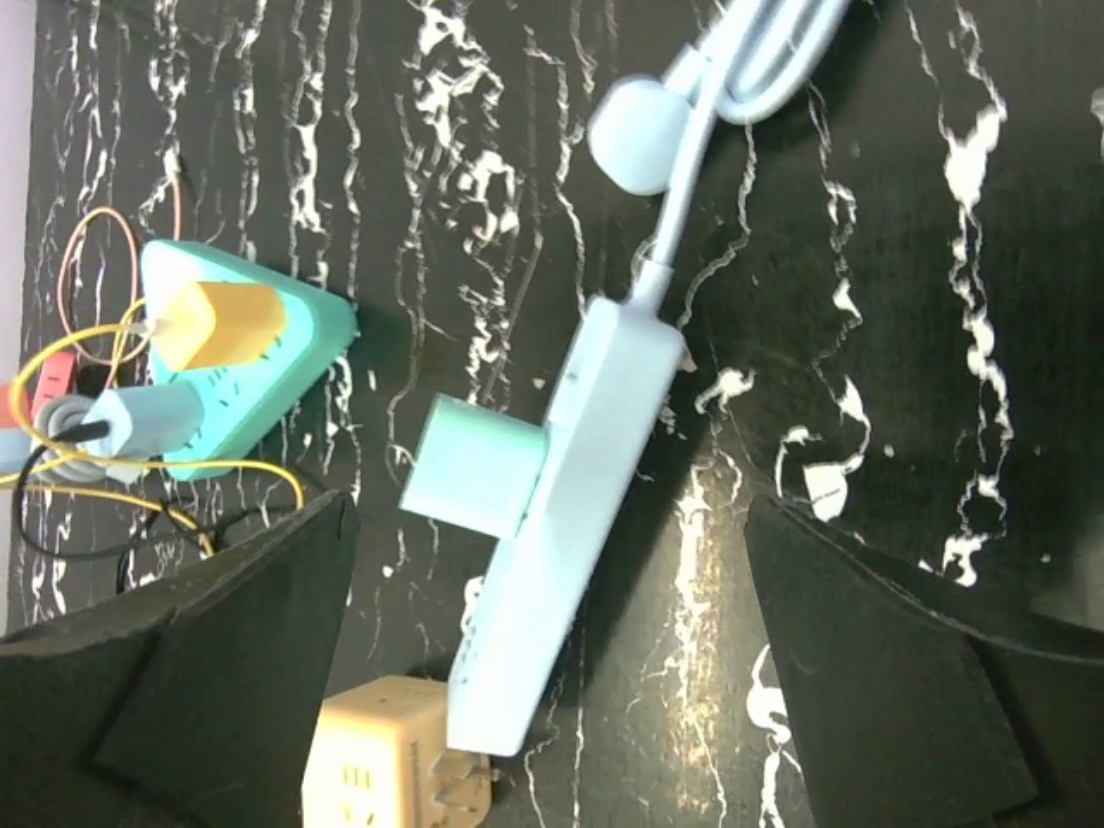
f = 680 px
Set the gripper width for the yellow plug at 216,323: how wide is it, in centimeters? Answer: It's about 5.6 cm across.
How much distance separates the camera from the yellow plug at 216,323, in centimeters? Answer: The yellow plug at 216,323 sits about 29.4 cm away.
